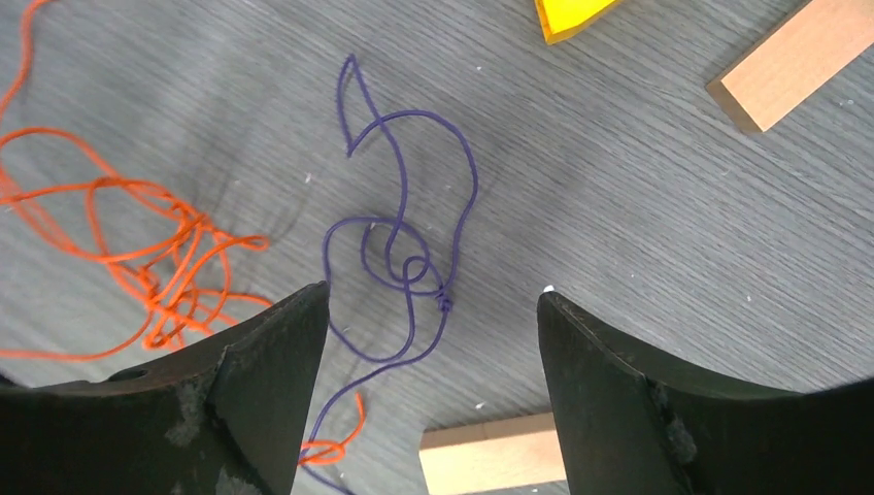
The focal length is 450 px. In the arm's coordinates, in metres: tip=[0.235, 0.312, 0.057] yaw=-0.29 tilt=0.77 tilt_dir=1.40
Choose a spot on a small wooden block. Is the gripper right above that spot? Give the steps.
Small wooden block: at (566, 25)
Going straight down, the gripper lands at: (444, 274)
Gap right in the picture ≈ 0.046 m
Gap up in the picture ≈ 0.095 m
Picture right, in the arm's axes = (cos(yaw), sin(yaw)) = (cos(-0.29), sin(-0.29)) = (0.958, -0.286)
Picture up, in the arm's axes = (-sin(yaw), cos(yaw)) = (0.286, 0.958)
Move = gap right × picture right + gap up × picture up = 0.046 × (0.958, -0.286) + 0.095 × (0.286, 0.958) = (0.071, 0.078) m
Target = tip + move = (0.235, 0.312) + (0.071, 0.078) = (0.306, 0.390) m
Length of the move = √(0.071² + 0.078²) = 0.105 m
Lined up (within 0.02 m)? 0.105 ≥ 0.02, so no
